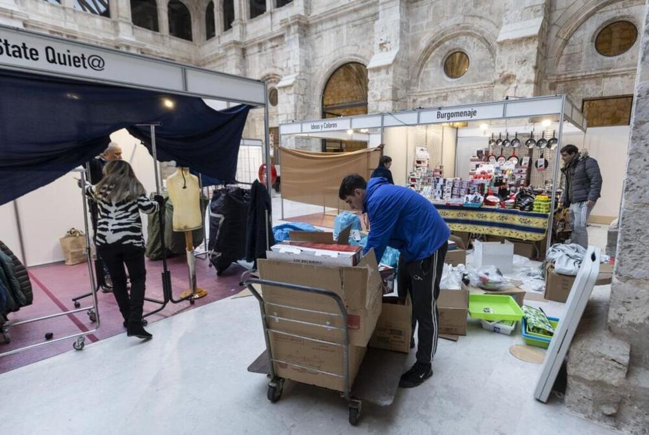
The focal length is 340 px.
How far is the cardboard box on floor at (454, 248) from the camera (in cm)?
436.3
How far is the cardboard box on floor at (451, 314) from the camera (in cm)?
292.2
